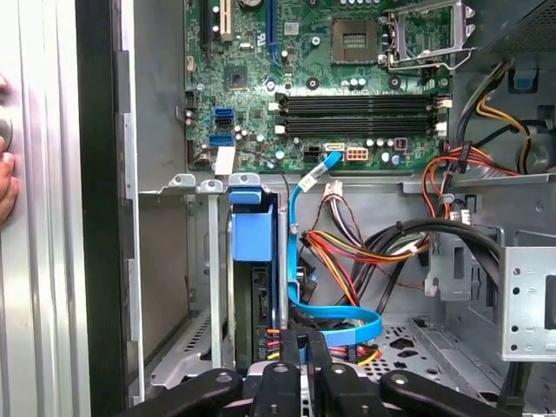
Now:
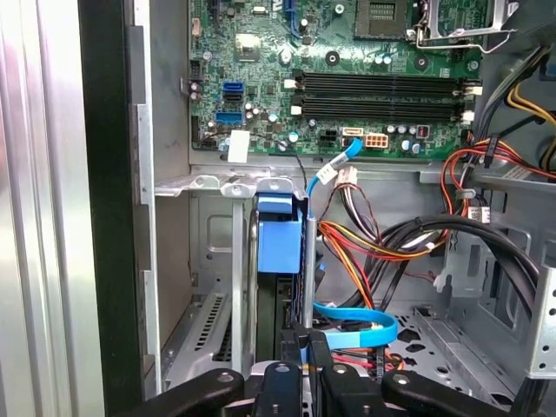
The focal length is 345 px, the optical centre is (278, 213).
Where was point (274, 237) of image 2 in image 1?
[246, 227]
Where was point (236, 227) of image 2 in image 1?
[212, 219]
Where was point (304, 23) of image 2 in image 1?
[284, 54]
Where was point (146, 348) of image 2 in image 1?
[129, 335]
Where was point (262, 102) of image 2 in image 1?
[251, 125]
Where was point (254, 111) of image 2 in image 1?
[243, 133]
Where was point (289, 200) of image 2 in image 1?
[258, 192]
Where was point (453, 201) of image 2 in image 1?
[435, 208]
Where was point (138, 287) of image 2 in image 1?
[122, 274]
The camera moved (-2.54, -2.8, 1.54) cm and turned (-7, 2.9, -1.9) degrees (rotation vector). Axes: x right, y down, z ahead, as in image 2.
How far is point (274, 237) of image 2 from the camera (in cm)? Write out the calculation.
In image 1: (246, 227)
Lens distortion: small
With the camera's turn undone = (246, 227) rotated by (7, -2.9, 1.9) degrees = (228, 183)
Parallax in y = 183 - 237 = -54 px
Pixels from centre = 183 - 213 = -30 px
Depth = (focal length * move down - pixels from centre * move ahead) / parallax = (345 * (-2.8) - (-30) * 1.54) / (-54) = (-966 - (-46.2)) / (-54) = -919.8 / (-54) = 17.0 cm
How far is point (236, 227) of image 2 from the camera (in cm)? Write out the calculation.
In image 1: (212, 219)
Lens distortion: small
With the camera's turn undone = (212, 219) rotated by (7, -2.9, 1.9) degrees = (194, 174)
Parallax in y = 174 - 227 = -53 px
Pixels from centre = 174 - 213 = -39 px
Depth = (focal length * move down - pixels from centre * move ahead) / parallax = (345 * (-2.8) - (-39) * 1.54) / (-53) = (-966 - (-60.06)) / (-53) = -905.94 / (-53) = 17.1 cm
